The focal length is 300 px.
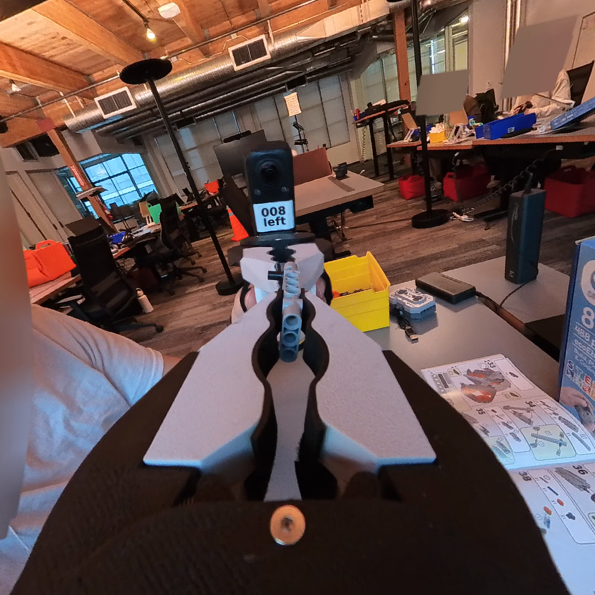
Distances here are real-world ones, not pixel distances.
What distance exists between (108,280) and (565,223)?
3.713m

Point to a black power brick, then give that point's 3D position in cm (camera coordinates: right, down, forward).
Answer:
[444,288], at (32.2, -1.5, 65.8)

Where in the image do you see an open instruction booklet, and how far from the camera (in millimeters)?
(513, 420), 353 millimeters

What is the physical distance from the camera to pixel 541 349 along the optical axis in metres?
0.464

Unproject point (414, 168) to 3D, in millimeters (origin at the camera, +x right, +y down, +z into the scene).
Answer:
(1710, -1856, 4527)

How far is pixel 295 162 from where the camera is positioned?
9.214 feet

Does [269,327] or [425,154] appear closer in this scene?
[269,327]

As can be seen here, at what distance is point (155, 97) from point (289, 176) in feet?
9.539

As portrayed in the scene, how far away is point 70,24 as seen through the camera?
3947 millimetres

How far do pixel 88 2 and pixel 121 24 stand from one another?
73.1 centimetres

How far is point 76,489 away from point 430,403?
8.2 cm

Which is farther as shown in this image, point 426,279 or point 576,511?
point 426,279

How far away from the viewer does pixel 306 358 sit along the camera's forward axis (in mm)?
108

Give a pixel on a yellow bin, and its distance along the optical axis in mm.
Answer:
(360, 294), 584 mm

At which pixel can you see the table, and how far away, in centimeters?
(452, 344), 52.8 centimeters

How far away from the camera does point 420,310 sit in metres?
0.604

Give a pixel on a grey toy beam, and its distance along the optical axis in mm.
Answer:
(291, 332), 117 mm

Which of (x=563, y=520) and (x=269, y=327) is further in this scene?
(x=563, y=520)

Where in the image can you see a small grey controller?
(412, 301)

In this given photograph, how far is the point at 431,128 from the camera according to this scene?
12.160ft

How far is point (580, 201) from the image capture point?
2.380 metres

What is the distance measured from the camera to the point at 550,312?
534 mm

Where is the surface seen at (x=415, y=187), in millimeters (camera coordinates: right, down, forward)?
(1675, -1535, 4386)
